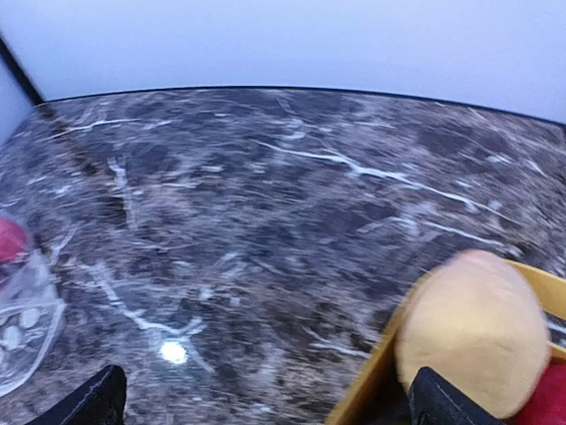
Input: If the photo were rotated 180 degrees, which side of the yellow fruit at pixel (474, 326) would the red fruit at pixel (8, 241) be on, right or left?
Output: right
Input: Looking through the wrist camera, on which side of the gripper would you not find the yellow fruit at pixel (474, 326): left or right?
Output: left
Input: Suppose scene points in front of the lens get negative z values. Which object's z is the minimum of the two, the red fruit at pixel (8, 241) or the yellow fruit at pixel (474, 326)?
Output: the red fruit
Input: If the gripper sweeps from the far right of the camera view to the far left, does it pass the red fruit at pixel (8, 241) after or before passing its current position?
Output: after
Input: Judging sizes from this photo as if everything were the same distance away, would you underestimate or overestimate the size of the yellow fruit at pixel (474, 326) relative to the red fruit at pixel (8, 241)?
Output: overestimate
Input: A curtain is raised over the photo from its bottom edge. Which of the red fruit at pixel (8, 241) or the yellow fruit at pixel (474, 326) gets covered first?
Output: the yellow fruit
